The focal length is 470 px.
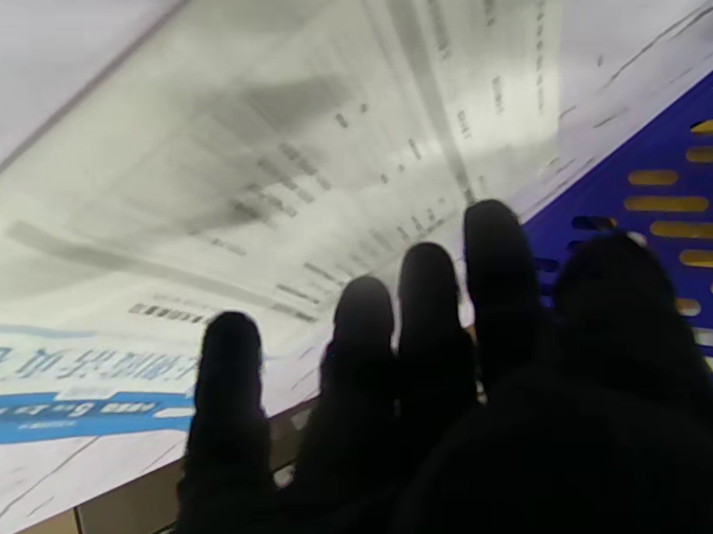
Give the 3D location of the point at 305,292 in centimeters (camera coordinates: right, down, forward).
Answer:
(-2.5, 1.3, 23.7)

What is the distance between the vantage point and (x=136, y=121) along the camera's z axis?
0.118 metres

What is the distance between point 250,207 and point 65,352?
83 mm

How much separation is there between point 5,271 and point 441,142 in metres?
0.162

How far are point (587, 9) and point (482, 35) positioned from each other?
0.207ft

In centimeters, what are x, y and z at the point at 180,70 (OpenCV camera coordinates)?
(-4.3, -4.8, 11.4)

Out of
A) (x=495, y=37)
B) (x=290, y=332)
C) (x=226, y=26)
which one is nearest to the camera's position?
(x=226, y=26)

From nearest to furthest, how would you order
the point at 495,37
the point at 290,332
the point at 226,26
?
the point at 226,26 → the point at 495,37 → the point at 290,332

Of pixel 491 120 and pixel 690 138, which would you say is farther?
pixel 690 138

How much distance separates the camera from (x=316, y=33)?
0.128 meters

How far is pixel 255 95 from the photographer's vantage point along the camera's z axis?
13.2 cm

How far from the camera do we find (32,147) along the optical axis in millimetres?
109

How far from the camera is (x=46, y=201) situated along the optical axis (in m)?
0.122

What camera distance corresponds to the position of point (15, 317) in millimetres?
146

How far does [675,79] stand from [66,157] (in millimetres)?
350

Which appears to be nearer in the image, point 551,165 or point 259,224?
point 259,224

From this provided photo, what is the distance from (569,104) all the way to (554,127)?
0.57 inches

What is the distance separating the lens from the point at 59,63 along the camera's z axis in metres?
0.099

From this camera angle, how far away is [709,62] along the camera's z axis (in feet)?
0.996

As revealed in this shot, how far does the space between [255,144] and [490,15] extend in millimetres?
95

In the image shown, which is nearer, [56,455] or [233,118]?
[233,118]

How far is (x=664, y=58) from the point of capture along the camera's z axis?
0.265 metres

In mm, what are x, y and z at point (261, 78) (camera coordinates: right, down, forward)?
(-26, -52, 129)
